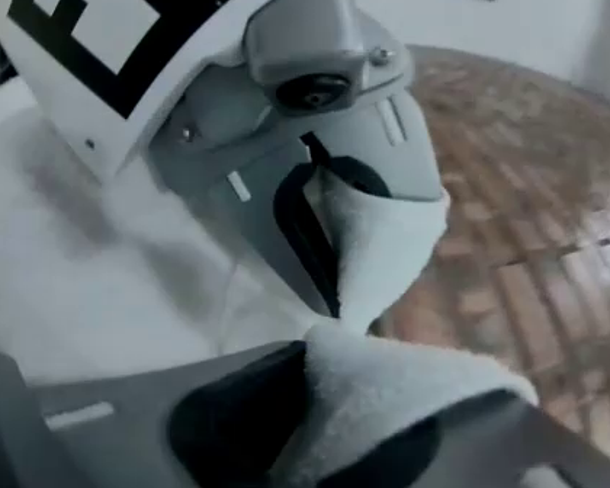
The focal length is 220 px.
**Point (432,173) and point (327,291): how much farther off is the second one? Use meters. Format: JSON**
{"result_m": 0.035}

**If I'm looking through this camera, how far away is point (299,143)? Use meters. Format: JSON**
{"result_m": 0.096}

**What's the distance from my viewpoint to point (373,193)? Use meters. Format: JSON**
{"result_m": 0.101}

**Where along the depth axis is point (373,254), counting from the camera? Use meters. Format: JSON**
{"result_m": 0.110}

**Could you estimate how far point (244,217) is from the camera? Use meters. Format: JSON**
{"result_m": 0.114}

**Point (215,119) is less than 0.2 m from camera, true? Format: JSON**
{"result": true}

**If you measured straight from point (373,254) to point (215,119) with a ruler, what would you get? Use meters. Format: JSON**
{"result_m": 0.101}

**Distance between point (244,217) and point (299,143) please
Use meters. Format: JSON**
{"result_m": 0.047}

